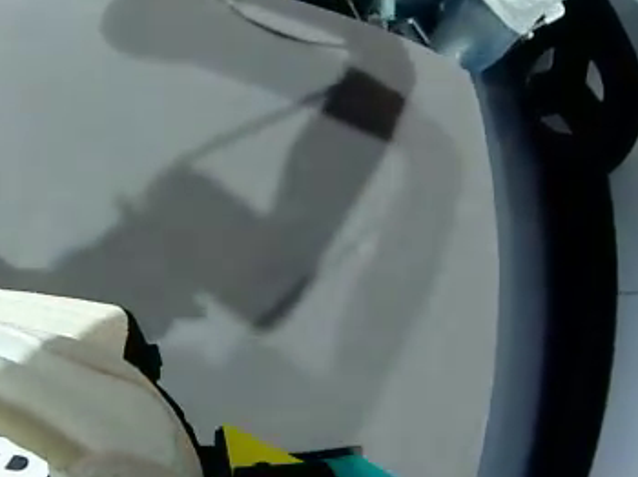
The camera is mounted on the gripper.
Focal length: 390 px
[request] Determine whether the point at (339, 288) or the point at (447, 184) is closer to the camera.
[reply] point at (339, 288)
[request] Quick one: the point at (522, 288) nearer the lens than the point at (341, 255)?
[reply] no
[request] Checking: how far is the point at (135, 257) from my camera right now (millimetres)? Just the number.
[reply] 354
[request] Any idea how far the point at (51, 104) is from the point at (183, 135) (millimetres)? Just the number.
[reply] 156
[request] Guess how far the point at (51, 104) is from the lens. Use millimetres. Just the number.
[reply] 334
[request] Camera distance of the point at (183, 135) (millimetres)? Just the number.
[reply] 398
